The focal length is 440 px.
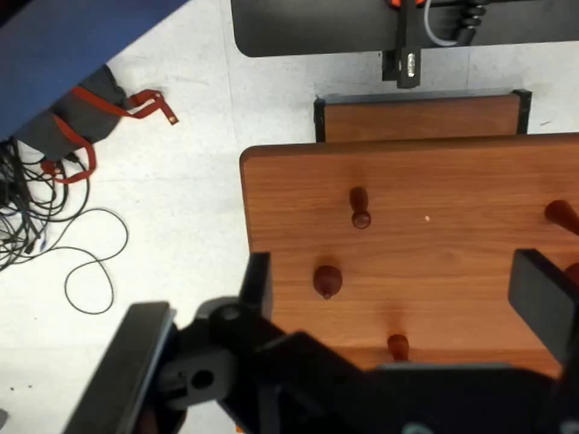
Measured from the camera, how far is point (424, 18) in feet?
1.252

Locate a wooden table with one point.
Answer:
(462, 241)

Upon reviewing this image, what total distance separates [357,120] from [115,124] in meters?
0.672

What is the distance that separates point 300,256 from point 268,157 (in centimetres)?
11.9

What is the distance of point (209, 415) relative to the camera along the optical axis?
1.707 metres

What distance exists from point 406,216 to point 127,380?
16.01 inches

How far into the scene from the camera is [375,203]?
0.462 m

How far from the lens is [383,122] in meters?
1.069

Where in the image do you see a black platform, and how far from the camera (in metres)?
(319, 27), 0.414 metres

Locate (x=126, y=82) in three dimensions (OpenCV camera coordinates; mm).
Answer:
(-433, -359, 1215)

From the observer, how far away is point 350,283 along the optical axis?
507 millimetres

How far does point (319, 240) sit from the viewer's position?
1.603 feet

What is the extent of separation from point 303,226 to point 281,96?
771 millimetres

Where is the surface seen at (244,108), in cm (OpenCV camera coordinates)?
(-12.0, -29.5, 120.7)

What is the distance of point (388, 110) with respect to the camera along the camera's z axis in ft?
3.526

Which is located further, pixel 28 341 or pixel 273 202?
pixel 28 341

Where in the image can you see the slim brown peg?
(360,208)

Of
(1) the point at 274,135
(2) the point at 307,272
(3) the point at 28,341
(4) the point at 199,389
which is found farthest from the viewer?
(3) the point at 28,341

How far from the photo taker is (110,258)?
1476mm

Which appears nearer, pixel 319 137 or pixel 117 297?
pixel 319 137
